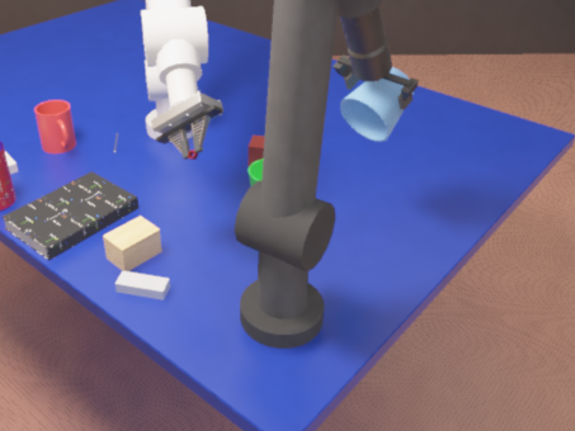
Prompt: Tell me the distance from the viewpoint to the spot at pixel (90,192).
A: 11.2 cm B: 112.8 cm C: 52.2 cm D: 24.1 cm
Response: B

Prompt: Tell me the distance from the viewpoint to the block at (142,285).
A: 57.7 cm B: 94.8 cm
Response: B

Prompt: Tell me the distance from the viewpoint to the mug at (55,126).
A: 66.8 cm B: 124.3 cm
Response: B

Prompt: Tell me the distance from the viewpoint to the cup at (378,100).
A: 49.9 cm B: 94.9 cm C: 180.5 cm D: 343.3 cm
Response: B

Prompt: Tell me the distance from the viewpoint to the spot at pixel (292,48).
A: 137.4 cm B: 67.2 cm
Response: B

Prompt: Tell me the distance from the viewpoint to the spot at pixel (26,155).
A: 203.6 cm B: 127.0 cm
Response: B

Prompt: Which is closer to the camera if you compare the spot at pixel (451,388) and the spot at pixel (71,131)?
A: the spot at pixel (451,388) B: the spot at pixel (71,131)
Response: B

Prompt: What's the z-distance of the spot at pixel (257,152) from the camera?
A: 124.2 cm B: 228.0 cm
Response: A

